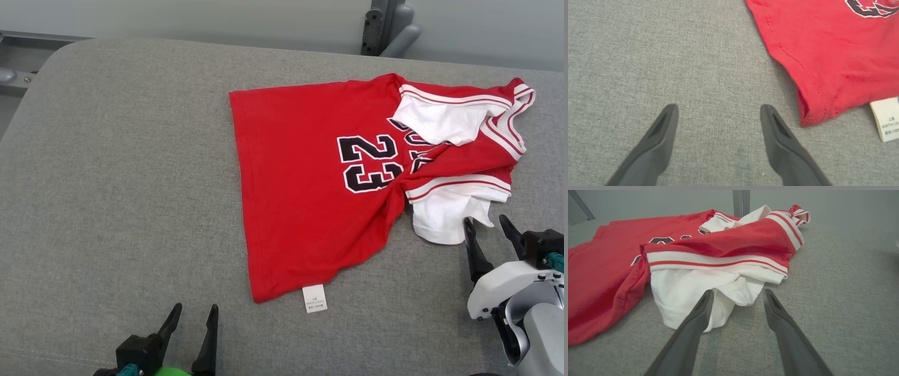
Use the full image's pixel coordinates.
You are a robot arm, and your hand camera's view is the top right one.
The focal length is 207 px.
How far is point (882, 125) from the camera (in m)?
0.151
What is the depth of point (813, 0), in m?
0.242
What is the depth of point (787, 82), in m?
0.164
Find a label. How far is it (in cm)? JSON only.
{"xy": [889, 119], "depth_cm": 15.3}
